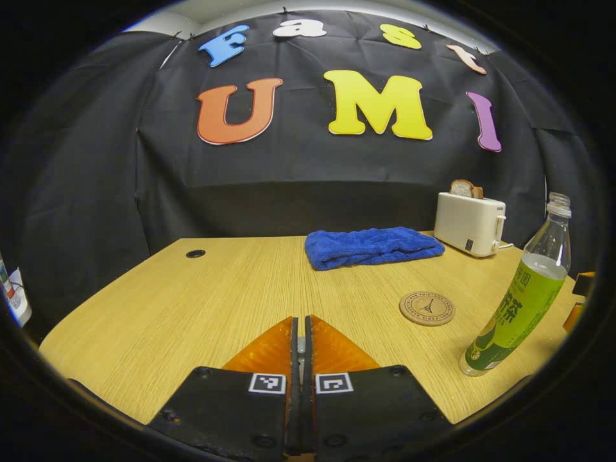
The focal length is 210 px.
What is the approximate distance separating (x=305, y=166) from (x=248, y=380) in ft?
1.87

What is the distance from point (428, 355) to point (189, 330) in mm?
290

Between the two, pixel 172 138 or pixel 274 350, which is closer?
pixel 274 350

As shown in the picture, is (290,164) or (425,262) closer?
(425,262)

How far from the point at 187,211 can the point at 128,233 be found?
9.94 inches

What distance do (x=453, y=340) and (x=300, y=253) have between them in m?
0.38

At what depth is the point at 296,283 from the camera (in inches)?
13.52

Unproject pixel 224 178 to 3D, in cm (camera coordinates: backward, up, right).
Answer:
(-56.3, 18.3, -24.8)

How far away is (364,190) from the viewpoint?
571 mm

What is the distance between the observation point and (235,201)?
583mm

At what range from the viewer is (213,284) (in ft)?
1.09

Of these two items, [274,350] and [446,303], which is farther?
[446,303]

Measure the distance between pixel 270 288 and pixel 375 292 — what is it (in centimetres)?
17.2

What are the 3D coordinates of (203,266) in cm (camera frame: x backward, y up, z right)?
(-40.5, -8.9, -23.1)

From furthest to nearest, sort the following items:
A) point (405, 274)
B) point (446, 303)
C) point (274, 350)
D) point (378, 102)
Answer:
point (378, 102)
point (405, 274)
point (446, 303)
point (274, 350)

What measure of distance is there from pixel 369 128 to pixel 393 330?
0.59 m

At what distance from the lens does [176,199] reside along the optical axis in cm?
59.2

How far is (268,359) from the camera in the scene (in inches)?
3.37

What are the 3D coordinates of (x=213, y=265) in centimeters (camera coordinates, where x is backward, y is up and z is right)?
(-41.2, -8.6, -20.6)

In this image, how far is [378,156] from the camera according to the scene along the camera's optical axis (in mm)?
551

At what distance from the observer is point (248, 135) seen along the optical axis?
0.54 metres

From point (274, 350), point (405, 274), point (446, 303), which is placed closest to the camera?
point (274, 350)

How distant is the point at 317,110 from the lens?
52.7 centimetres
